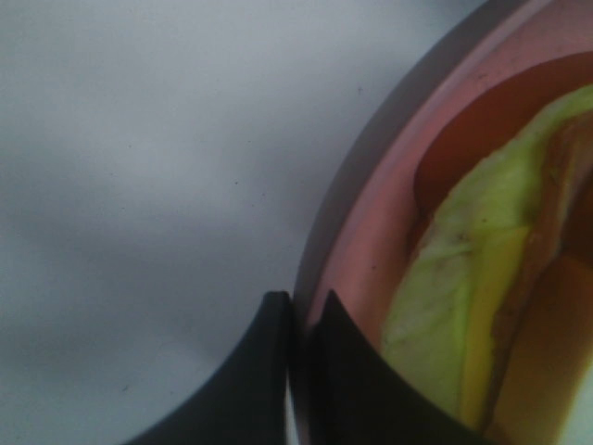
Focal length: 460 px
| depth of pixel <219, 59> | 22 cm |
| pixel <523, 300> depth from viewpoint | 12 cm |
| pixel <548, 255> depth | 12 cm |
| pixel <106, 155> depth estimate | 21 cm |
